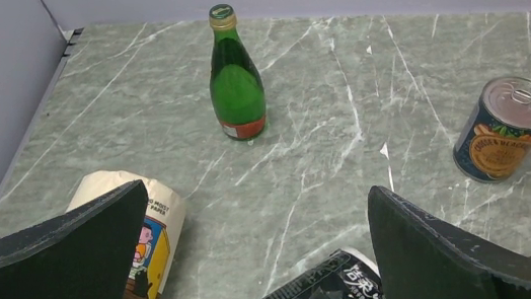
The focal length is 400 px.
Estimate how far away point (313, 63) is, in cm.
61.9
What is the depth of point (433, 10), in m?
0.675
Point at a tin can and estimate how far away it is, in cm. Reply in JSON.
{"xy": [514, 110], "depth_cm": 40.6}
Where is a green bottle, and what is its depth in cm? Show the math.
Location: (235, 82)
Endpoints: (211, 77), (254, 66)
Apparent size = sqrt((254 - 211)^2 + (77 - 66)^2) = 44 px
Actual size: about 5.2 cm
Distance from the camera = focal length * actual size / apparent size = 400 * 5.2 / 44 = 47.3 cm
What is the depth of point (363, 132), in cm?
53.5
